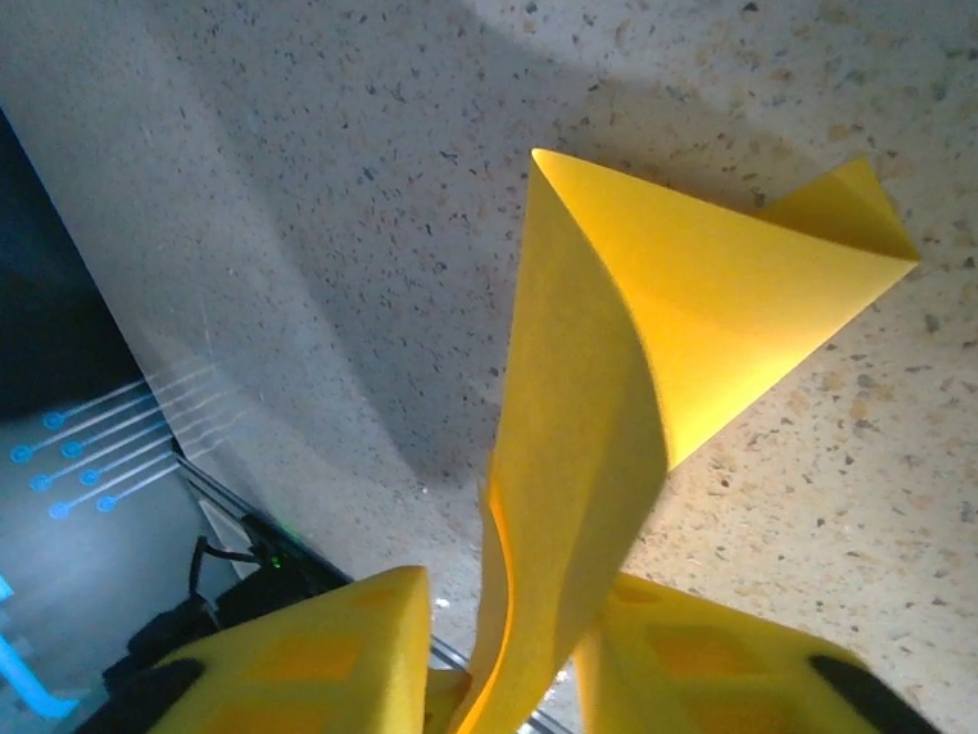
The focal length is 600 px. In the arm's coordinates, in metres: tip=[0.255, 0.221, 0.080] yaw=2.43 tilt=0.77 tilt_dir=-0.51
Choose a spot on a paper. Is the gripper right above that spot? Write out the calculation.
Paper: at (667, 305)
Spot straight below the gripper: (691, 417)
Error right in the picture ≈ -0.009 m
Error up in the picture ≈ 0.025 m
Picture right, in the arm's axes = (cos(yaw), sin(yaw)) = (cos(2.43), sin(2.43)) = (-0.757, 0.653)
Picture up, in the arm's axes = (-sin(yaw), cos(yaw)) = (-0.653, -0.757)
Move = error right × picture right + error up × picture up = -0.009 × (-0.757, 0.653) + 0.025 × (-0.653, -0.757) = (-0.010, -0.025) m
Goal = tip + move = (0.255, 0.221) + (-0.010, -0.025) = (0.245, 0.196) m
Length of the move = √((-0.010)² + (-0.025)²) = 0.027 m
Lined up (within 0.02 m)? 0.027 ≥ 0.02, so no
